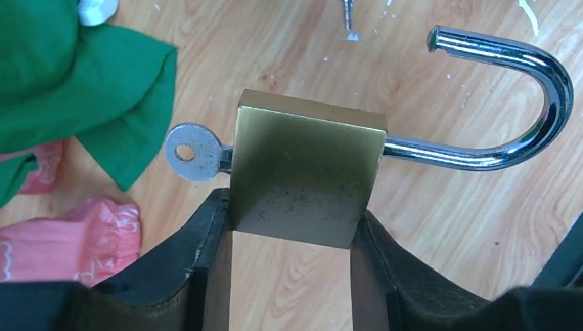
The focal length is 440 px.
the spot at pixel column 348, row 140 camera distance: 113 mm
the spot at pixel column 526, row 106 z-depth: 335 mm
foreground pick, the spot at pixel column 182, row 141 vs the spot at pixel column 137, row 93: The spot at pixel column 182, row 141
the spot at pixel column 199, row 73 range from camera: 415 mm
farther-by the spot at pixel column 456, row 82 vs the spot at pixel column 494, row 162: 231 mm
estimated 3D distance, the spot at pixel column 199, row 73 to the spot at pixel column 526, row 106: 283 mm
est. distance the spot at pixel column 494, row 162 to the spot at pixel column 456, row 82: 253 mm
